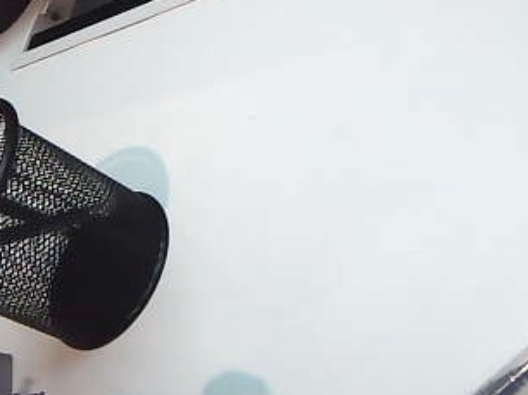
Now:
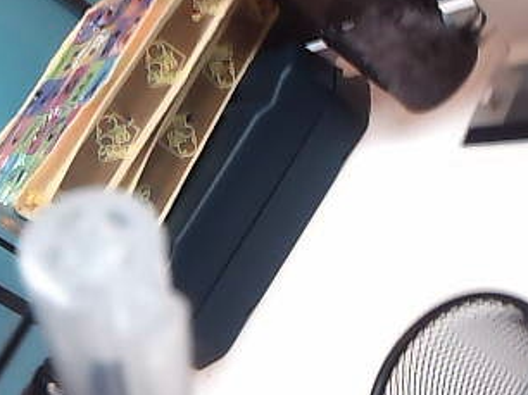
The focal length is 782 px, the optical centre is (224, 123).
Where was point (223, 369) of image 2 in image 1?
out of view
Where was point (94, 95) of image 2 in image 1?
out of view
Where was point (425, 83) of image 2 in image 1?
out of view
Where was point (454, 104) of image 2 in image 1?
[22, 21]
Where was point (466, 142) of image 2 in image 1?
[30, 47]
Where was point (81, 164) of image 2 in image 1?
out of view
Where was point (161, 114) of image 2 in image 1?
out of view
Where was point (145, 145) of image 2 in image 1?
out of view
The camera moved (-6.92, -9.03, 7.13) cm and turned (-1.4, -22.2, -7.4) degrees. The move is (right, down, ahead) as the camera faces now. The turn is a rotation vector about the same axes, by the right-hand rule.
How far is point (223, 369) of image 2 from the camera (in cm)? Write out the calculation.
Match in image 1: out of view, so can't triangulate
Depth by eye ≈ 61.6 cm
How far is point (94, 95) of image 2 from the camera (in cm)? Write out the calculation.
Match in image 1: out of view, so can't triangulate
Depth by eye ≈ 63.0 cm
